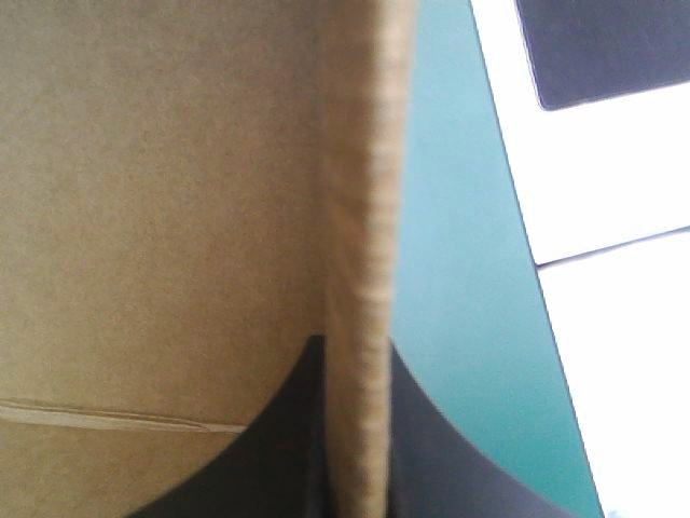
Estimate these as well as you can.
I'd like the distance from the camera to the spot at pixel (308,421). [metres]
~0.083 metres
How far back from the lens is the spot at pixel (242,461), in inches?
~2.8 inches
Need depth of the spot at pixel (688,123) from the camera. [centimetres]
~34.5 centimetres
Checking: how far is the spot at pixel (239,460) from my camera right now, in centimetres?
~7.2 centimetres
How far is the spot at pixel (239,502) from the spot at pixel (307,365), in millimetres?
~41 millimetres
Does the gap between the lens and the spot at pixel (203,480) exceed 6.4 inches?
No
